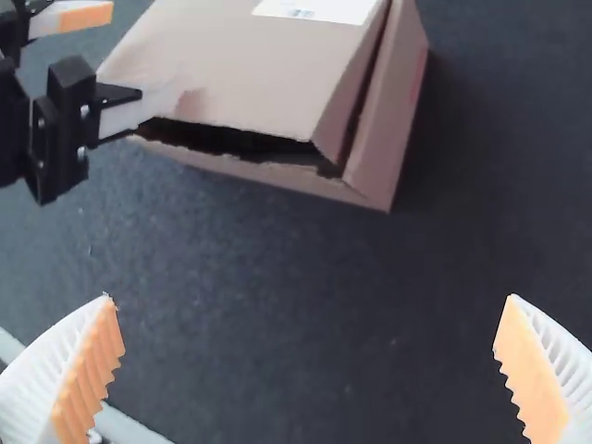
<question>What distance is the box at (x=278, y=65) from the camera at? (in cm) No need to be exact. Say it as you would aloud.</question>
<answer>Twenty-five centimetres</answer>
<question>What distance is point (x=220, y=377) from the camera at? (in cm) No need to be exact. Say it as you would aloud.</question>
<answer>Thirty-six centimetres</answer>
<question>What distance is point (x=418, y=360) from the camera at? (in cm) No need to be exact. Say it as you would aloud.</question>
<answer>Thirty-one centimetres</answer>
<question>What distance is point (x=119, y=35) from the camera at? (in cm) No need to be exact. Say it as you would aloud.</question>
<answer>Forty-six centimetres</answer>
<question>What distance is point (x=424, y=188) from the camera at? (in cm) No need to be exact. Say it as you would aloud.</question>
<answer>Thirty-three centimetres</answer>
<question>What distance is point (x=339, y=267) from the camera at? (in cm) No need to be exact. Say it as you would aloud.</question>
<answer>Thirty-four centimetres</answer>
